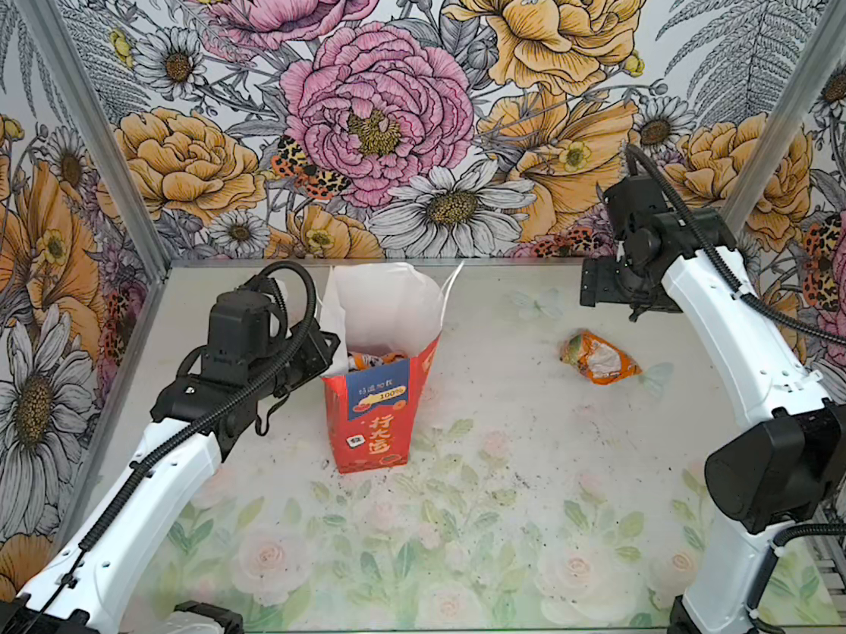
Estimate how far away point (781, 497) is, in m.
0.519
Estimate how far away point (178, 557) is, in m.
0.852
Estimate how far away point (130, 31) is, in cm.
90.5
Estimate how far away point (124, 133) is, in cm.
103.6
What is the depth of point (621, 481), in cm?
93.5
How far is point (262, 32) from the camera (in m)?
0.908
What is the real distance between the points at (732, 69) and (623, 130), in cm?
18.8
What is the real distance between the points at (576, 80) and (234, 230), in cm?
73.0
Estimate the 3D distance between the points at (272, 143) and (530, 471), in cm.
73.5
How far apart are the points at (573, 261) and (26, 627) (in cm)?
114.4
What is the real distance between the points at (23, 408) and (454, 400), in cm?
67.0
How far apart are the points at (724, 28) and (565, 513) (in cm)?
80.0
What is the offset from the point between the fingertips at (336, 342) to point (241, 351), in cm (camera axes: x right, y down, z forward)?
-7.1, 0.0, -20.5
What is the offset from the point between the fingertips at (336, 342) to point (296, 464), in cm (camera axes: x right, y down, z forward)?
-8.5, 20.7, 14.7
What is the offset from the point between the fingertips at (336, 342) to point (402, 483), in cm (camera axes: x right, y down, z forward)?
8.9, 23.2, 12.4
